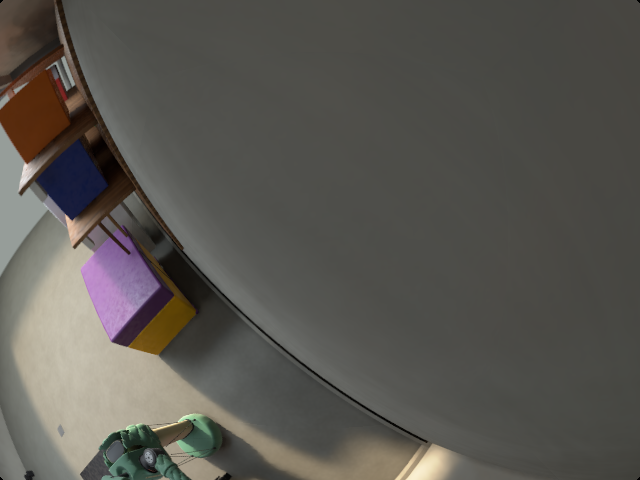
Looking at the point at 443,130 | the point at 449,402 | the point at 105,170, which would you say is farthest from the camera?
the point at 105,170

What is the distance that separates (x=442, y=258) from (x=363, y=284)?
0.077 meters

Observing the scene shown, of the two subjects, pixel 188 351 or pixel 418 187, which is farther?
pixel 188 351

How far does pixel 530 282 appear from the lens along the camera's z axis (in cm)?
7.1

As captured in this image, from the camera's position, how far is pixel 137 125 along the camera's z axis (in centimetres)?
30.7

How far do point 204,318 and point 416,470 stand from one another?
308.9cm

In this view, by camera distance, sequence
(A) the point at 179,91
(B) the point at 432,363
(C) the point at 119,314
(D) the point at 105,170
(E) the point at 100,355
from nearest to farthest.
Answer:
(A) the point at 179,91 < (B) the point at 432,363 < (D) the point at 105,170 < (C) the point at 119,314 < (E) the point at 100,355

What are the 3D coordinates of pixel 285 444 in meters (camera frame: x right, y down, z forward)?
(-0.370, 2.192, 1.894)

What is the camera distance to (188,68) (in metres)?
0.115

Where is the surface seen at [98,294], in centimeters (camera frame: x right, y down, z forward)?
(-231.9, 57.1, 170.3)

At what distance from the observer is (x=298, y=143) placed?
110 millimetres

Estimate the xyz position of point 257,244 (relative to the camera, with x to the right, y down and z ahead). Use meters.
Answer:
(-0.072, 0.005, 0.269)

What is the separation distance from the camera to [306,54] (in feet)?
0.231

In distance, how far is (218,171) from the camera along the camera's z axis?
0.198 meters

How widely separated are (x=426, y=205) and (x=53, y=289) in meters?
5.559

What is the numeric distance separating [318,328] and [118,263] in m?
2.632

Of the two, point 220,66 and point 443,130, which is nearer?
point 443,130

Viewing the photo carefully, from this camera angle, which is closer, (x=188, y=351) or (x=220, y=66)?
(x=220, y=66)

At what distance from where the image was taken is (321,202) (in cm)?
13.3

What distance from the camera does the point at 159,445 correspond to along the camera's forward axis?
3.317 feet

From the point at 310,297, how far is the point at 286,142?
20.4cm

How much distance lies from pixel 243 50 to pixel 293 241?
14.4 cm

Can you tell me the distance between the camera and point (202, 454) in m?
1.421
